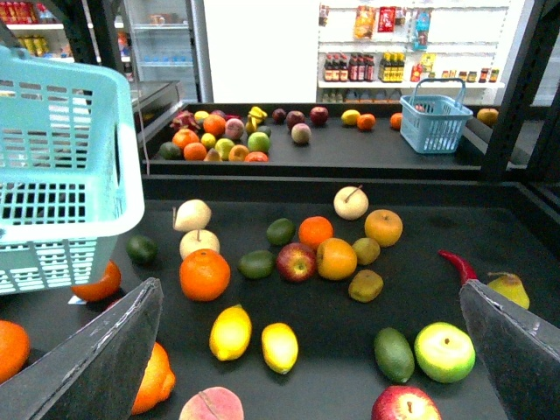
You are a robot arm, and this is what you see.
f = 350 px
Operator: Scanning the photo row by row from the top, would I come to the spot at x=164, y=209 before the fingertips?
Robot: yes
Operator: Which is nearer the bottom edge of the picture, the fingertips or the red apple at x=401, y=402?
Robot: the red apple at x=401, y=402
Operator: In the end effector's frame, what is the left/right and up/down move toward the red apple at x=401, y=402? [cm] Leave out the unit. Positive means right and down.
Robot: (14.1, 34.6)
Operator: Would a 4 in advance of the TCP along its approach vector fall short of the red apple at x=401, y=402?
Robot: yes
